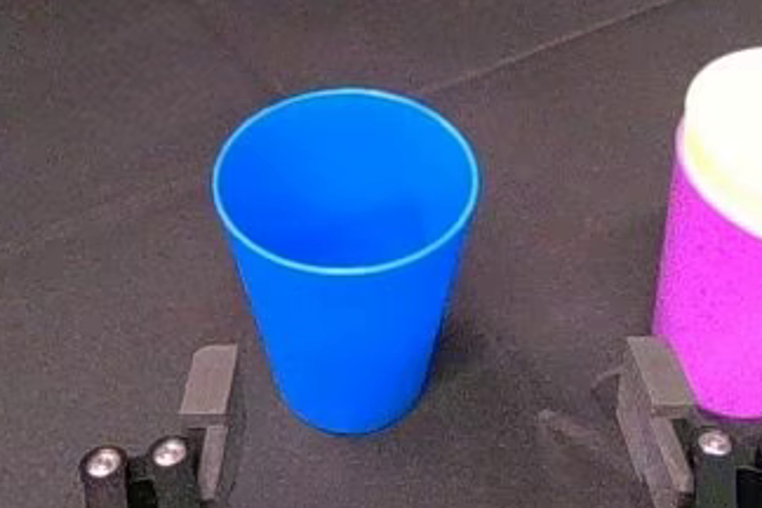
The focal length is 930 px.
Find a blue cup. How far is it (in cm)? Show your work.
Pixel: (346, 189)
Opposite edges: (315, 93), (418, 398)
Span in the image = sqrt((418 - 315)**2 + (398 - 93)**2) = 322 px
Real span ~ 8.9 cm
Depth = focal length * real span / span in the image = 930 * 8.9 / 322 = 25.7 cm
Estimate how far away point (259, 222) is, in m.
0.247
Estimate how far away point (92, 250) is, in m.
0.312
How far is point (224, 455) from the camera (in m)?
0.161
